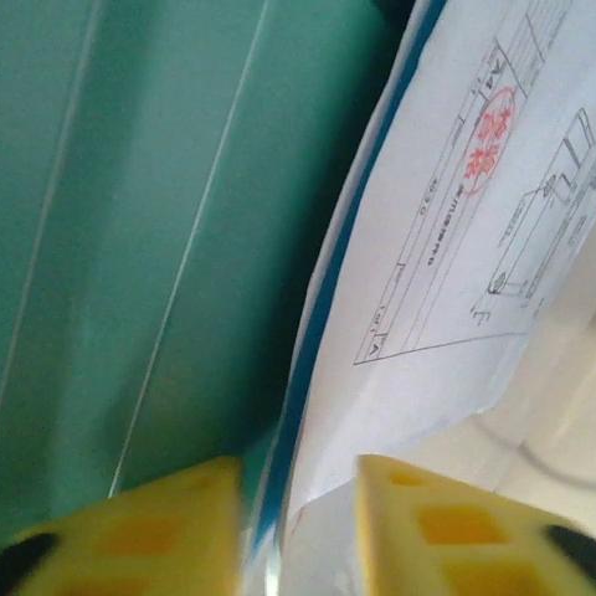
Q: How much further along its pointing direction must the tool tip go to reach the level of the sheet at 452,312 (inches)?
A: 2.8 in
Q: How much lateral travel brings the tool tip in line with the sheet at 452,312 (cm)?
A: right by 5.0 cm
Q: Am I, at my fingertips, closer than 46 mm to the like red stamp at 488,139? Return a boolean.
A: false
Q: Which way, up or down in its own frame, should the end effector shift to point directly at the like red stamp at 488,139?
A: up
